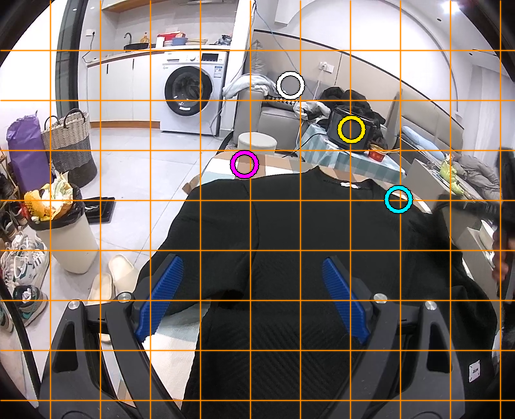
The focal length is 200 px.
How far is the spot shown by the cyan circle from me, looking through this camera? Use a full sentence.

The spot shown by the cyan circle appears at a camera distance of 51 centimetres.

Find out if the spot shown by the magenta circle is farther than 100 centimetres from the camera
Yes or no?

No.

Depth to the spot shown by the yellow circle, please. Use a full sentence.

The spot shown by the yellow circle appears at a camera distance of 106 centimetres.

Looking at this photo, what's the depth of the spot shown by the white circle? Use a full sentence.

Along the camera's viewing axis, the spot shown by the white circle is 203 centimetres out.

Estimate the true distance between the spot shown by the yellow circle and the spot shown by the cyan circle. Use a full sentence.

From the spot shown by the yellow circle to the spot shown by the cyan circle it is 73 centimetres.

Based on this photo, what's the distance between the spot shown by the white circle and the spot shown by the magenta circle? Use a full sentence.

Measured in 3D, the distance from the spot shown by the white circle to the spot shown by the magenta circle is 205 centimetres.

